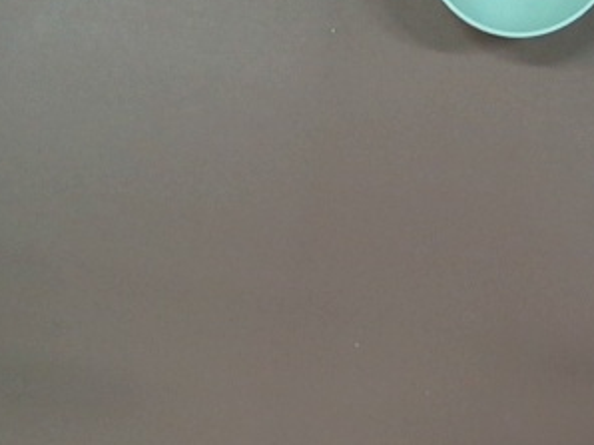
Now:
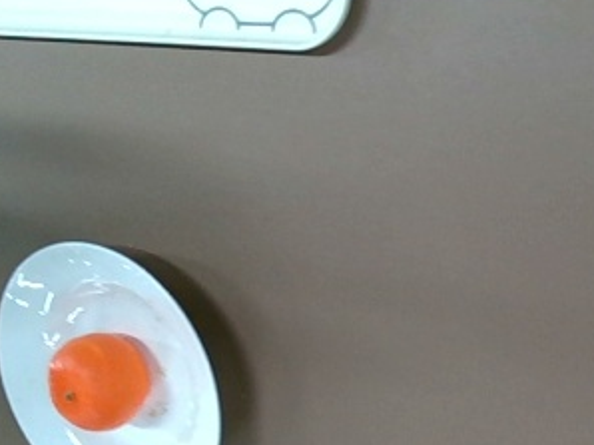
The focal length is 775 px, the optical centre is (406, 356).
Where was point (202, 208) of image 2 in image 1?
out of view
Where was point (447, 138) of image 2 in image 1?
[49, 103]
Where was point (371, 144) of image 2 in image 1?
out of view
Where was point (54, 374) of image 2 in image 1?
out of view
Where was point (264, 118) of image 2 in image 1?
out of view
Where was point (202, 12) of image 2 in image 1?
out of view
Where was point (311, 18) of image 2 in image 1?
out of view
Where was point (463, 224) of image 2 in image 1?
[68, 180]
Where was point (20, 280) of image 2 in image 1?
out of view
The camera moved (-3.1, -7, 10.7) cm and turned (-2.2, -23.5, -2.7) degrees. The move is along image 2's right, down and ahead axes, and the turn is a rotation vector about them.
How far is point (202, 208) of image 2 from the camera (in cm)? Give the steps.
Match in image 1: out of view, so can't triangulate
Depth by eye ≈ 54.8 cm
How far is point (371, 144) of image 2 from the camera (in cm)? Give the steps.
Match in image 1: out of view, so can't triangulate
Depth by eye ≈ 47.9 cm
